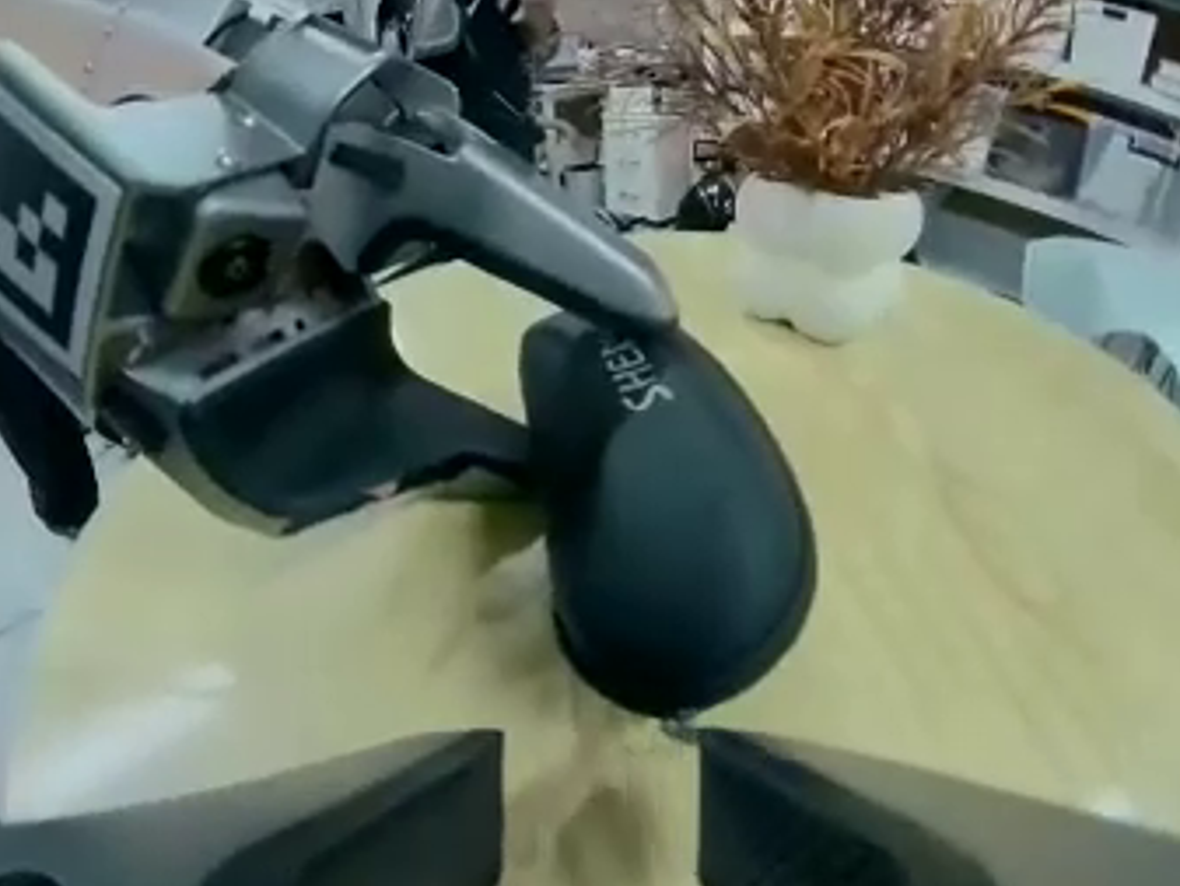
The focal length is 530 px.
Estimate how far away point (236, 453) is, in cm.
12.3
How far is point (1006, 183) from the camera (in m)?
1.327
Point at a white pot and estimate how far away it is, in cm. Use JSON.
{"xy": [828, 250], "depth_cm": 24.1}
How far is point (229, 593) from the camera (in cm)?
16.2
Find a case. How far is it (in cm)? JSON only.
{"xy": [670, 513], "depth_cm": 10.9}
